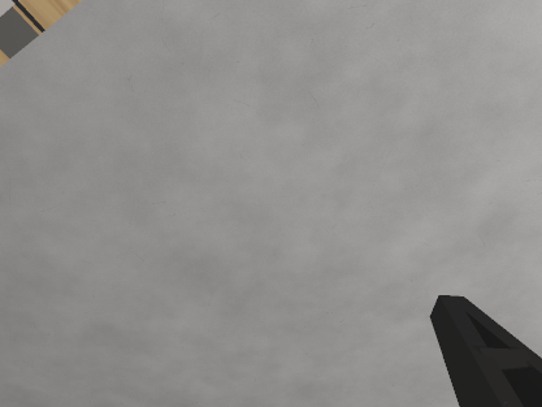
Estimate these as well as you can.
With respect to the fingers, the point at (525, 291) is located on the right.
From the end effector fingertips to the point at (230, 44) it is 16.7 centimeters.
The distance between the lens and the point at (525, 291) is 34.4 centimeters.
